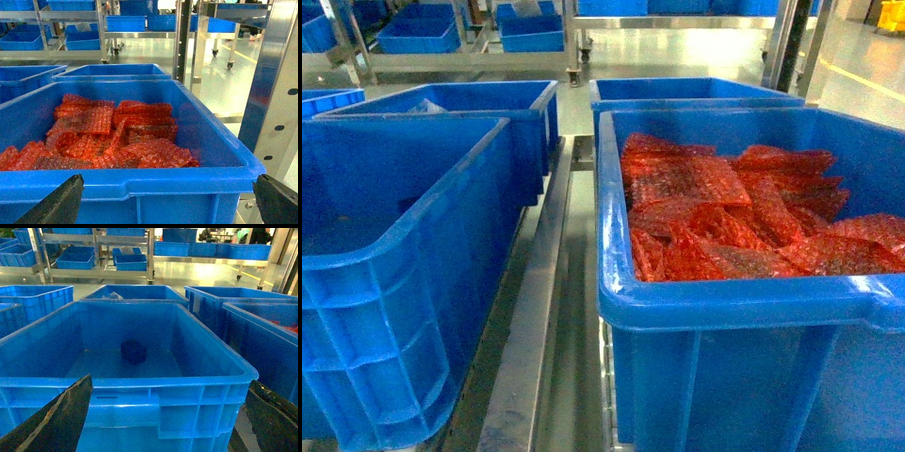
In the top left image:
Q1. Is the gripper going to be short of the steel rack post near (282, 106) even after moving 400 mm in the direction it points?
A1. no

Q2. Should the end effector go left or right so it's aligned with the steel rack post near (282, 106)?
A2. right

